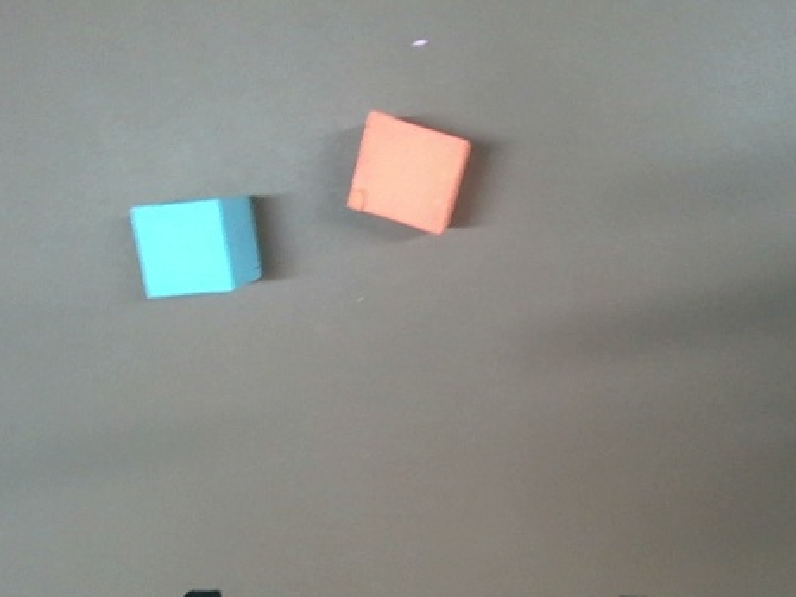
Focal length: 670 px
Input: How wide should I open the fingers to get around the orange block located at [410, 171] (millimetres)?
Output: 65mm
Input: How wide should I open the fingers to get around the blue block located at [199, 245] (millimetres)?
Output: 77mm
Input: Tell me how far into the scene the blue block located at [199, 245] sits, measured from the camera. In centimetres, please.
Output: 43.1cm
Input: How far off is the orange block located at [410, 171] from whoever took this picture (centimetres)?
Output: 41.6cm
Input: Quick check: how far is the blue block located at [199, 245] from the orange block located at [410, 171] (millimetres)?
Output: 145mm
